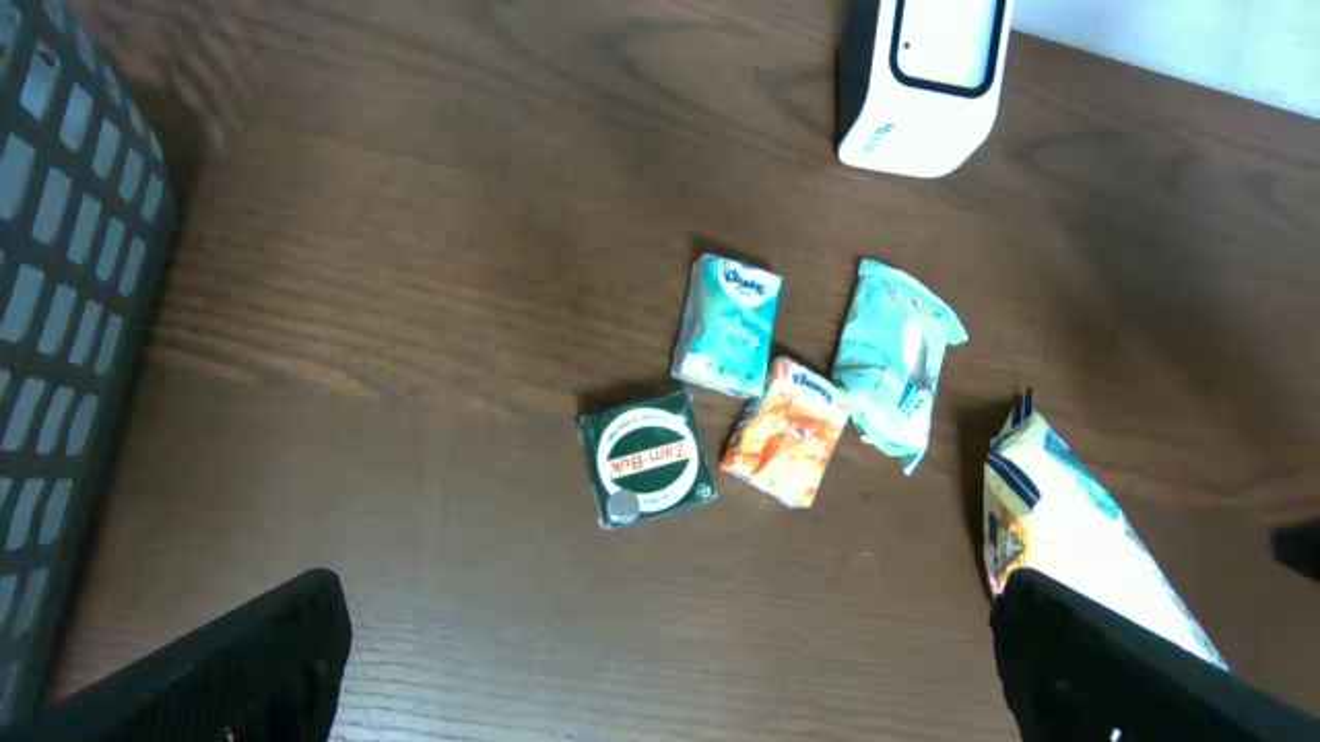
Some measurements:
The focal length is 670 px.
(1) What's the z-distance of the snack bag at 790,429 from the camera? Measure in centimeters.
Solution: 37.6
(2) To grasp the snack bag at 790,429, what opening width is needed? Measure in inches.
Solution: 2.1
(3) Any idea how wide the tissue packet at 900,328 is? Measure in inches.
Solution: 2.4
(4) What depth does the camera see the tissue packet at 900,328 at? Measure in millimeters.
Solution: 400
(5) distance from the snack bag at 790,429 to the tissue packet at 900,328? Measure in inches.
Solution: 3.7
